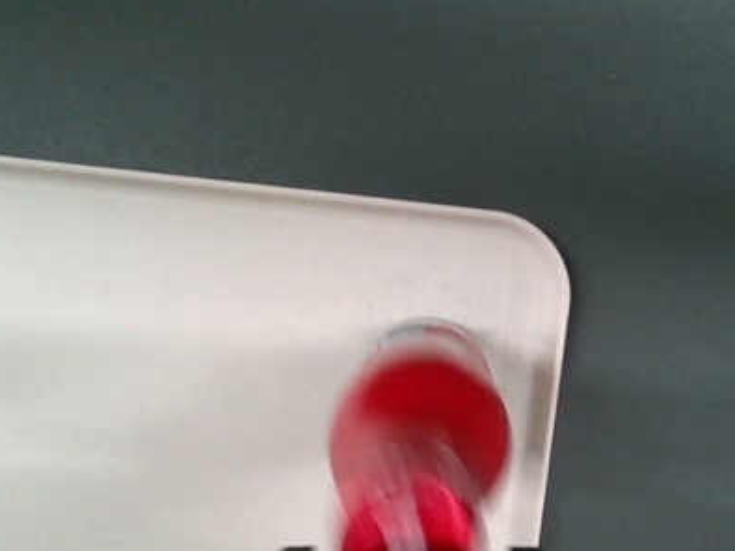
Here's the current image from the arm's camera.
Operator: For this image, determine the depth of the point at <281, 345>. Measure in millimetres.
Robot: About 306 millimetres
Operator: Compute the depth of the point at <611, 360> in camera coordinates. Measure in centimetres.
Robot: About 29.6 centimetres
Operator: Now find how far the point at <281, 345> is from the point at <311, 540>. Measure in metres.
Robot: About 0.086 metres
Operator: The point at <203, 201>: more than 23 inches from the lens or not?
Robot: No
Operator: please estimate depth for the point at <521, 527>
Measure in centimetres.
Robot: About 29.8 centimetres
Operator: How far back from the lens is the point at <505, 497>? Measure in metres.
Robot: About 0.299 metres
